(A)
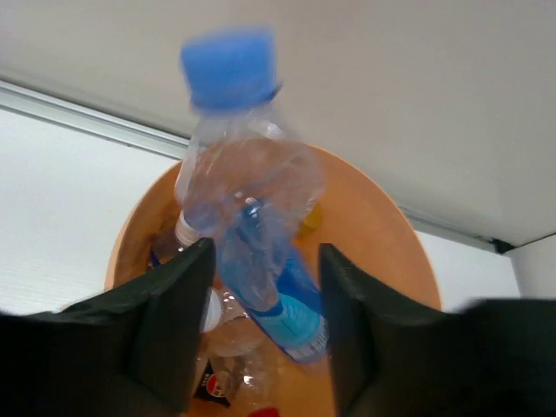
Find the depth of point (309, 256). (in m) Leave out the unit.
0.374

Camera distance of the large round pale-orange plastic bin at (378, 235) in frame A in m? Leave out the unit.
0.306

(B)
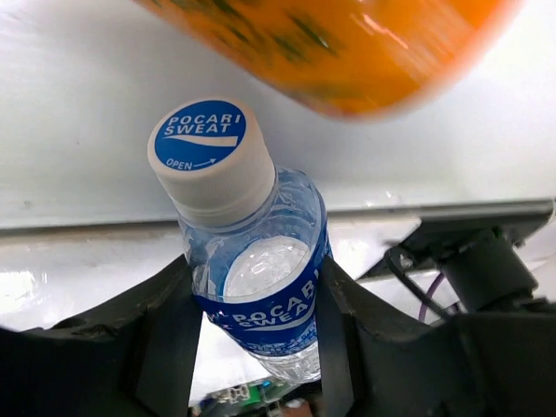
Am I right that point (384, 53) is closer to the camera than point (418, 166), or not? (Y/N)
Y

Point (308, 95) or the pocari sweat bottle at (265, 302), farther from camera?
pocari sweat bottle at (265, 302)

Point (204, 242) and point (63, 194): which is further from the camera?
point (63, 194)

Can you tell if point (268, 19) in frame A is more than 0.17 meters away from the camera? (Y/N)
Y

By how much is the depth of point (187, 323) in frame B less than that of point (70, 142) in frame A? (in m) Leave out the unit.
0.350

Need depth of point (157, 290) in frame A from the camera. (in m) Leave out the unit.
0.089

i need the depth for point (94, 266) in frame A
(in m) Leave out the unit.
0.405

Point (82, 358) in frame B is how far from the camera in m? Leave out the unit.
0.052

